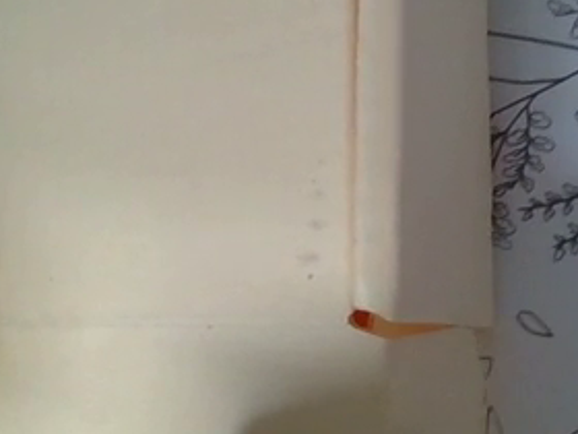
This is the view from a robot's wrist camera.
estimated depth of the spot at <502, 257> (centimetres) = 12
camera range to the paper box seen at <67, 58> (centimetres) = 12
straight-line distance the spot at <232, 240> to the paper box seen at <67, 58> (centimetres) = 4
